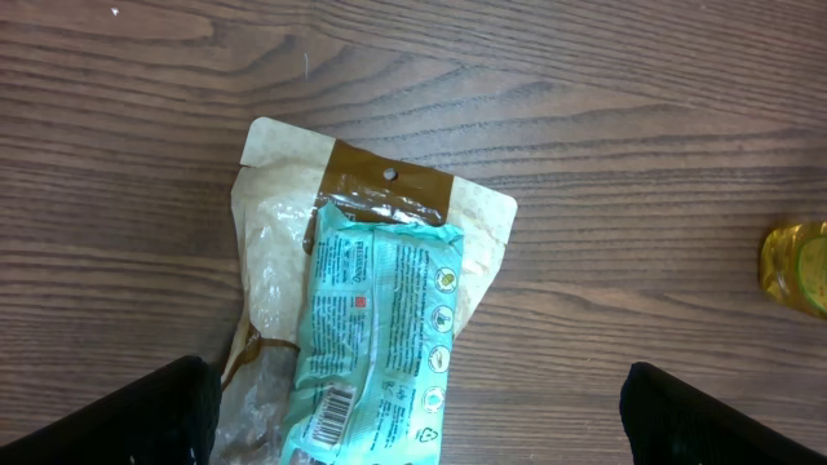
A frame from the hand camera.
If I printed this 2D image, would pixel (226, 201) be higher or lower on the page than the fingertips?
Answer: Higher.
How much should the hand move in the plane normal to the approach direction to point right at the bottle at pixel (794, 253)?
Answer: 24.2 centimetres to the right, 5.6 centimetres down.
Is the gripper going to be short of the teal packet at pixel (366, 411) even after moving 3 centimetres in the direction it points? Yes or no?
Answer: Yes.
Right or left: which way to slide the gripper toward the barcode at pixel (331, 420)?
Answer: Left.
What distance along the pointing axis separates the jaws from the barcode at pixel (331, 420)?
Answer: Roughly 6.6 centimetres.
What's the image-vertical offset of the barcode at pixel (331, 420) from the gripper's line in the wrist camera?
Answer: 9.2 centimetres down.
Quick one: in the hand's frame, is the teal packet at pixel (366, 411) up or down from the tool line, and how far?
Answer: 9.1 centimetres down.
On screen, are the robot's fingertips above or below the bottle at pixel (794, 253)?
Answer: Below.
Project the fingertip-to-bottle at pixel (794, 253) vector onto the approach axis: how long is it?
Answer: Roughly 16.2 centimetres.
